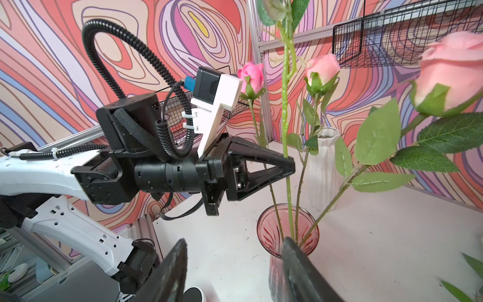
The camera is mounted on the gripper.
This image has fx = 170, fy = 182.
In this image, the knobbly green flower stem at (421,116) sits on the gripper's right.
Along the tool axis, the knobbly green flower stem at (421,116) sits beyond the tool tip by 3.4 in.
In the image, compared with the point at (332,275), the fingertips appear higher.
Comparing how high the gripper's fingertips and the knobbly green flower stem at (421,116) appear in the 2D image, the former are lower.
